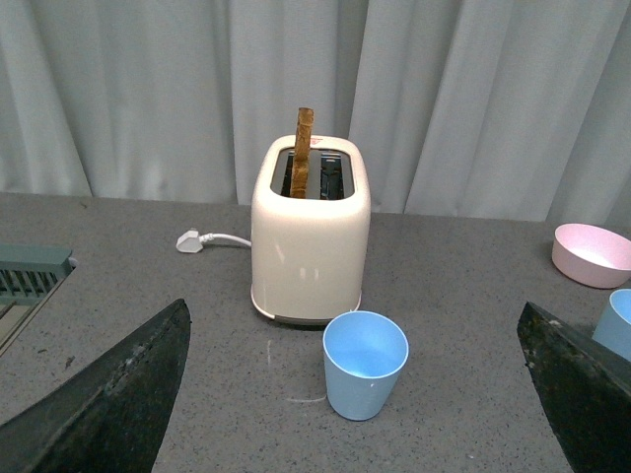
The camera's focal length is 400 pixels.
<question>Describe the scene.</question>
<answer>A cream toaster with a brown piece sticking out of its top stands on a dark grey surface, with a light blue cup in front of it. Another light blue item and a pink container are at the right edge, and part of a grey-green object is at the left. Pale grey curtains hang behind, and two dark gripper fingers reach in from the sides.</answer>
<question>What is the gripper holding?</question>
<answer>Nothing</answer>
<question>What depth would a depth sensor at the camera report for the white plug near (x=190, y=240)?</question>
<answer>22.8 inches</answer>
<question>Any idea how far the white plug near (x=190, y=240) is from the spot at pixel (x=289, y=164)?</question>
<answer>8.0 inches</answer>
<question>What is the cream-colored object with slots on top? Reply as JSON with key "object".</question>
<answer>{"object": "toaster"}</answer>
